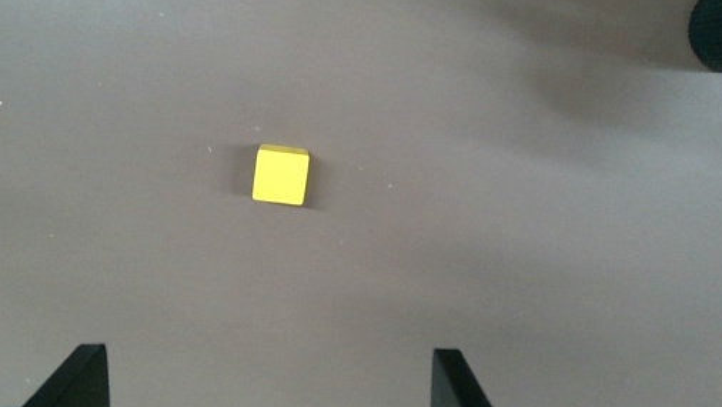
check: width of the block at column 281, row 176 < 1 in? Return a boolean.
false
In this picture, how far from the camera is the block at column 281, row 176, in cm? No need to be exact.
53 cm
